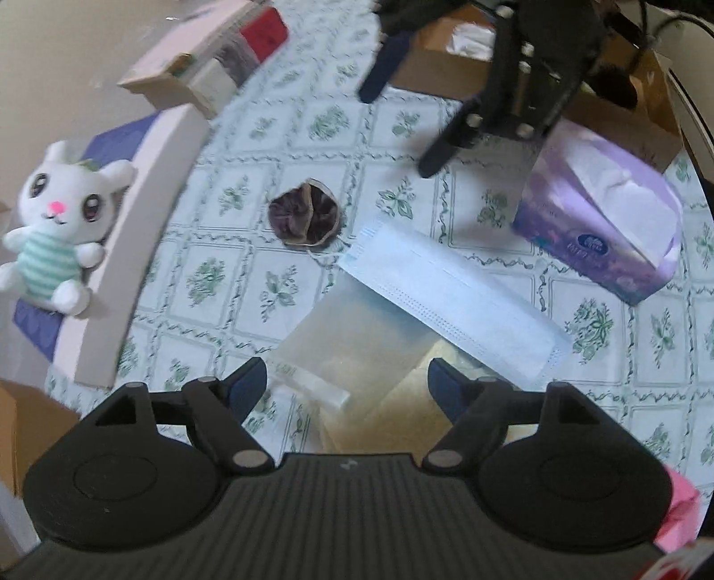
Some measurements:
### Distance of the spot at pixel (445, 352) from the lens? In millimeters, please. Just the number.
206

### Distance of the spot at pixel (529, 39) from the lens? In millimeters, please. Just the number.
108

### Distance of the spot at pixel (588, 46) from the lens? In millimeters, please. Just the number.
88

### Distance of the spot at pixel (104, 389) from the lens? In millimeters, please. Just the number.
288

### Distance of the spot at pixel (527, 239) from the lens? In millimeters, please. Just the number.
246

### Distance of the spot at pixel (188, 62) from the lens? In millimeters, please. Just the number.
334

